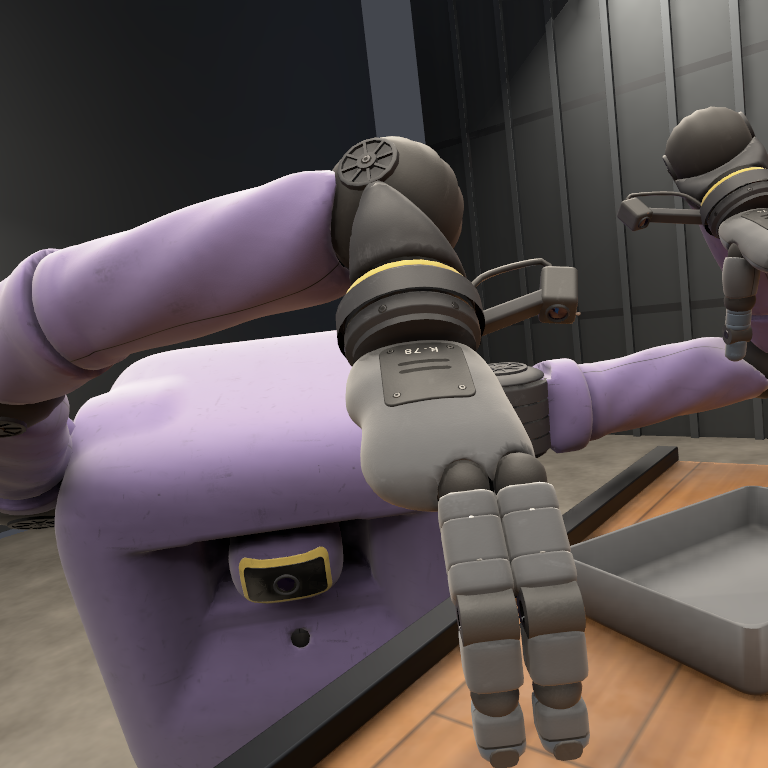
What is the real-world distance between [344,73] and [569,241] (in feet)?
11.118

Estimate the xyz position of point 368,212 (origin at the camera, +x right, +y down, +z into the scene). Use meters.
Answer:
(-0.007, -0.075, 0.288)

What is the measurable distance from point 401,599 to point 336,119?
21.938ft

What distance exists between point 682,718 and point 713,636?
47 millimetres

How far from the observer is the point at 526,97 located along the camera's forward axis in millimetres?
4925

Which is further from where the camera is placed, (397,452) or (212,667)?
(212,667)

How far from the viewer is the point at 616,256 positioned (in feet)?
15.388

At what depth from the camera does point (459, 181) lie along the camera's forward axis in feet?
17.681

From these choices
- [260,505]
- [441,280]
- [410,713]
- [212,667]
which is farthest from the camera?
[212,667]

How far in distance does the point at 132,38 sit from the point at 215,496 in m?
5.447

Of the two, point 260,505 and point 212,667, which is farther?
point 212,667

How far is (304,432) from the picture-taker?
0.613 meters

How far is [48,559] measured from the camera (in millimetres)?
3528

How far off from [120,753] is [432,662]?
1755mm

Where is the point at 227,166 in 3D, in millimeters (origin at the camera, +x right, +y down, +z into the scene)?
(-1330, -1849, 5624)

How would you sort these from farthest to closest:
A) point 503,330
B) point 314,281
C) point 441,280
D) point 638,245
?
1. point 503,330
2. point 638,245
3. point 314,281
4. point 441,280

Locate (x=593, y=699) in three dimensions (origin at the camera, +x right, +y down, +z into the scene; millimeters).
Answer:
(113, 171, 358)

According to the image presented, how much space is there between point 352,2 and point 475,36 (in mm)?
2459

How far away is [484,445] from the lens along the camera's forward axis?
0.727 feet

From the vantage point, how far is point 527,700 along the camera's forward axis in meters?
0.364

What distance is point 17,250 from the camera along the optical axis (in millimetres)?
4311

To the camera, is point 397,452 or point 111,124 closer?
point 397,452

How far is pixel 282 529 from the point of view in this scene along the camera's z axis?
592 mm
